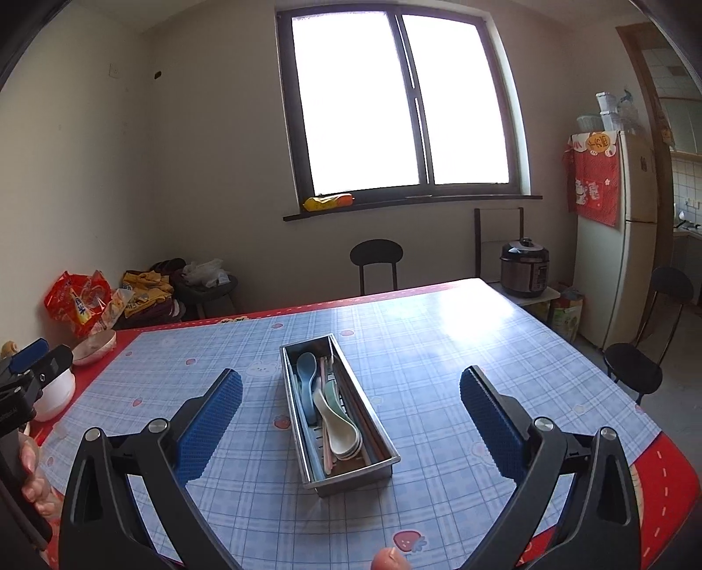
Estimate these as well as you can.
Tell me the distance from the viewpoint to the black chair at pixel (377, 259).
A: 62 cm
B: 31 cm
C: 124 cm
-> C
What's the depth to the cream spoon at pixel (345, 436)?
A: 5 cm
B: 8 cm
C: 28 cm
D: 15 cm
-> C
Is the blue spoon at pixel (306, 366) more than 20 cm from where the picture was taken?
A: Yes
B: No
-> A
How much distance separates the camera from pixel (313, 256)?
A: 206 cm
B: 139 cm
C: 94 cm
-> B
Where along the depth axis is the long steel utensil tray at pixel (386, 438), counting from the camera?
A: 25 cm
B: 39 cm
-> A
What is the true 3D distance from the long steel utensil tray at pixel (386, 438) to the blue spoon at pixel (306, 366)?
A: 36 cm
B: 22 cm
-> B
